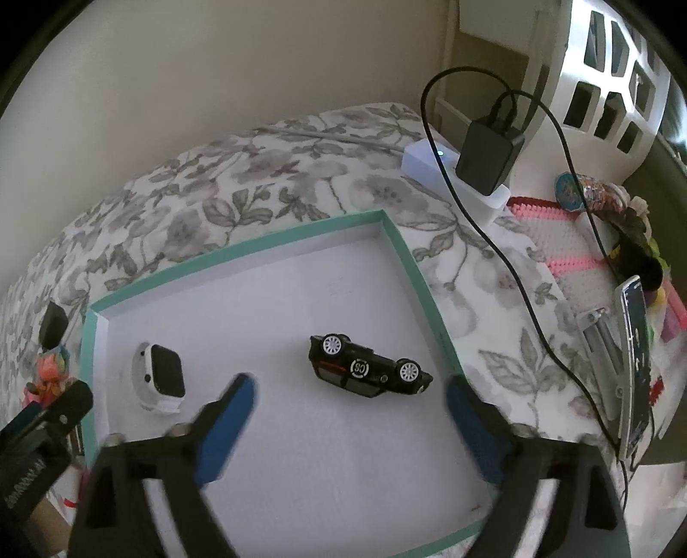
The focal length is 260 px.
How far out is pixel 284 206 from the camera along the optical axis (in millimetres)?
240

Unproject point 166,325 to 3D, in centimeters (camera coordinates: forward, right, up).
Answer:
(18.6, -15.4, -1.9)

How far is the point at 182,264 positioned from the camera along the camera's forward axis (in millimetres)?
178

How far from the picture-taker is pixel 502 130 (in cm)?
15.4

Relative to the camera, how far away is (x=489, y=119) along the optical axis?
15.9cm

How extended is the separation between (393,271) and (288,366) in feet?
0.346

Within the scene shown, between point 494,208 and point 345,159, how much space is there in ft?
0.568

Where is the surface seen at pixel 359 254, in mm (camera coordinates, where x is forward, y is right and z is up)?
(209, 9, 38)

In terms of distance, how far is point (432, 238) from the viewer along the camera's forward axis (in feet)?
0.725

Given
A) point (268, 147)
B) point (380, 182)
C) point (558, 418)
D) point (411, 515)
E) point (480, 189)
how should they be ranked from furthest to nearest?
point (268, 147) → point (380, 182) → point (480, 189) → point (558, 418) → point (411, 515)

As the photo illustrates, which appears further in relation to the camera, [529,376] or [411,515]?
[529,376]

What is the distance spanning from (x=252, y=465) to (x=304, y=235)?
0.170 m

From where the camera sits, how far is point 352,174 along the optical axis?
0.852 feet

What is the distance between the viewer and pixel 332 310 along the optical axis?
18.9 cm

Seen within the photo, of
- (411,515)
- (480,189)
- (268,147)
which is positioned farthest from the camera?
(268,147)

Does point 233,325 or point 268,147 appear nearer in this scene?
point 233,325

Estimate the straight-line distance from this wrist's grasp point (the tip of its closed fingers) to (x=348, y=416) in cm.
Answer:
4.5

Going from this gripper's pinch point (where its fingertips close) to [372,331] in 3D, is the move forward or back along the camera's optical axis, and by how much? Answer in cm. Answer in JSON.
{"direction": "forward", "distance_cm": 5.3}

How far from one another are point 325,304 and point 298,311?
0.020m

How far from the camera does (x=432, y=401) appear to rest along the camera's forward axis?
15.9 cm

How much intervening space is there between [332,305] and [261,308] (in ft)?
0.176

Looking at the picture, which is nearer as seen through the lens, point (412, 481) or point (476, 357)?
point (412, 481)

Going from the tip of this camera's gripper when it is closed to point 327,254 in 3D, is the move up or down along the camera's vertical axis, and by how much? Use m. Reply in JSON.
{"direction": "up", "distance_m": 0.075}

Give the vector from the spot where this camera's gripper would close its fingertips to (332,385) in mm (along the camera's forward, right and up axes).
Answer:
(37, -11, -18)

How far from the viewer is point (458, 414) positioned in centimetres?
8.7

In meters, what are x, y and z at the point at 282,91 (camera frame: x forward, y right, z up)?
(0.321, -0.108, 0.345)
